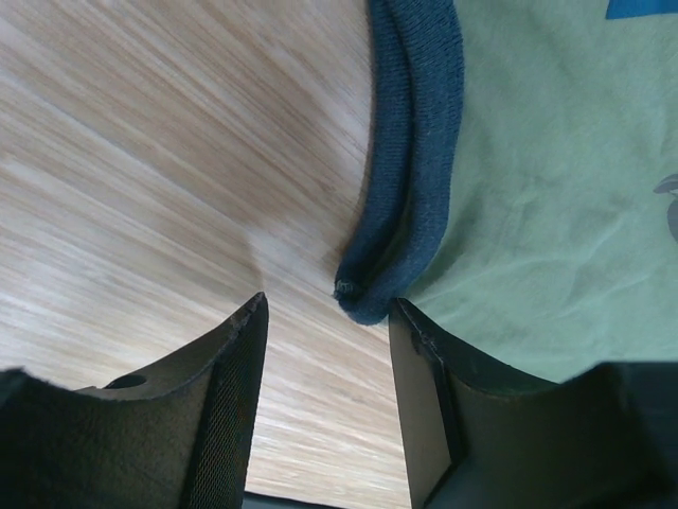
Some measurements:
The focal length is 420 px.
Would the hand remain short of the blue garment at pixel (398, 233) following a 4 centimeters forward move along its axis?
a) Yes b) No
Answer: b
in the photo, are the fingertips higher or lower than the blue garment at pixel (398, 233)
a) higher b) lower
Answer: b
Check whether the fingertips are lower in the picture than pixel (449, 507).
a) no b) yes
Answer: a
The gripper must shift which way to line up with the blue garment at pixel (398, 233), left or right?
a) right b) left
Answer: a
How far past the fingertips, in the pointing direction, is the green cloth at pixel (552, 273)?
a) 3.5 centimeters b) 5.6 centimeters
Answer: a
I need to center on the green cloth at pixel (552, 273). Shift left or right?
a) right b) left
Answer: a
